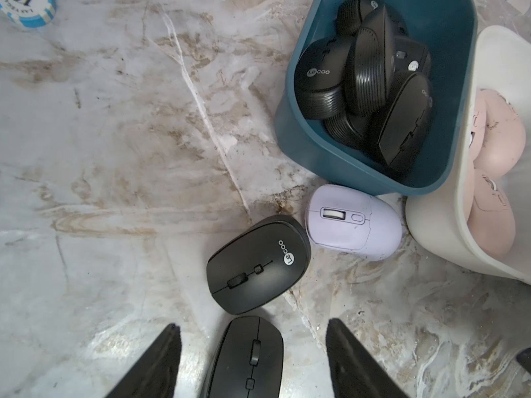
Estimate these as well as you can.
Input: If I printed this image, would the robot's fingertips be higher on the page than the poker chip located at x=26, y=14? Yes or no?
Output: No.
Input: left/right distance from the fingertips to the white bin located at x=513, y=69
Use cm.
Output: right 31.7
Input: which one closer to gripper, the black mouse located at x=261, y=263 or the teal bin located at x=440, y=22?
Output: black mouse
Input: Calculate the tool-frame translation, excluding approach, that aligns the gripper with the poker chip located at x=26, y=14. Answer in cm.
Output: left 18.5 / up 13.8
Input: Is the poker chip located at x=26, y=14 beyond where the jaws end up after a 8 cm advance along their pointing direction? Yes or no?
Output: Yes.
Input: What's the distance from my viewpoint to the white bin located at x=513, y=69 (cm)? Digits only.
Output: 26.9
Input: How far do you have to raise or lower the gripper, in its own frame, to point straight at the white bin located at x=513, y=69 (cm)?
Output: up 10.5
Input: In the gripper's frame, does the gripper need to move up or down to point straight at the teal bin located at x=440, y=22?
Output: up
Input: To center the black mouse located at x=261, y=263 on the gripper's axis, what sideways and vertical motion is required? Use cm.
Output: right 0.9 / down 3.2
